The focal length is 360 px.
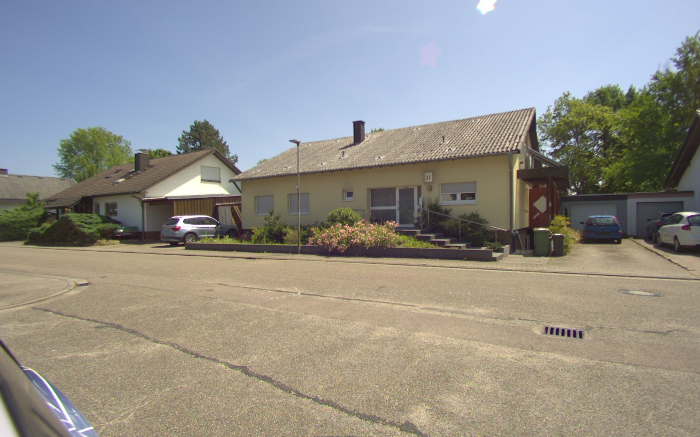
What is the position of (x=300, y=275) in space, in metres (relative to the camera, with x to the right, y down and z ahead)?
(-1.27, 1.64, 10.55)

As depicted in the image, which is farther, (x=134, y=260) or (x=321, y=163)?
(x=321, y=163)

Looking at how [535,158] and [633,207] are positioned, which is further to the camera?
[633,207]

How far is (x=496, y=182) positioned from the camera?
50.6 ft

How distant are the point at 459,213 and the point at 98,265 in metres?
14.9

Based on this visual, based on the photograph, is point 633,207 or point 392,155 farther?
point 633,207

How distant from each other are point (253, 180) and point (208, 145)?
125 feet

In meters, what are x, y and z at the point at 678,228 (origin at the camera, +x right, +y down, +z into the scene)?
(13.31, 0.42, 14.49)

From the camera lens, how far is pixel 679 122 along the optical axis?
34.5 metres

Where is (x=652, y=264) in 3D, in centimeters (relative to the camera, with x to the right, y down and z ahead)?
(1044, 156, 1232)

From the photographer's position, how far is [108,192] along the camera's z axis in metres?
27.5

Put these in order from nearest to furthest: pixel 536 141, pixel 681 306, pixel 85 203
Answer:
pixel 681 306 → pixel 536 141 → pixel 85 203

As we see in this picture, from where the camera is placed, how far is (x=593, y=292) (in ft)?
25.3

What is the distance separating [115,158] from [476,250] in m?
75.1

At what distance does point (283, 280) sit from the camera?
32.3ft

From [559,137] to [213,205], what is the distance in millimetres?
52834

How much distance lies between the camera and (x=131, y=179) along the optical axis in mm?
29550

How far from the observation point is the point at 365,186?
61.7ft

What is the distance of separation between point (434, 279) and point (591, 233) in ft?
47.2

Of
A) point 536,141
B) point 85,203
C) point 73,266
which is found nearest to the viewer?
point 73,266

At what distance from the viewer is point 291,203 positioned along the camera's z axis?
21.7 meters

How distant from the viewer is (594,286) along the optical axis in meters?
8.41

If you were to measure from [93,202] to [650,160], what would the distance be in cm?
4800
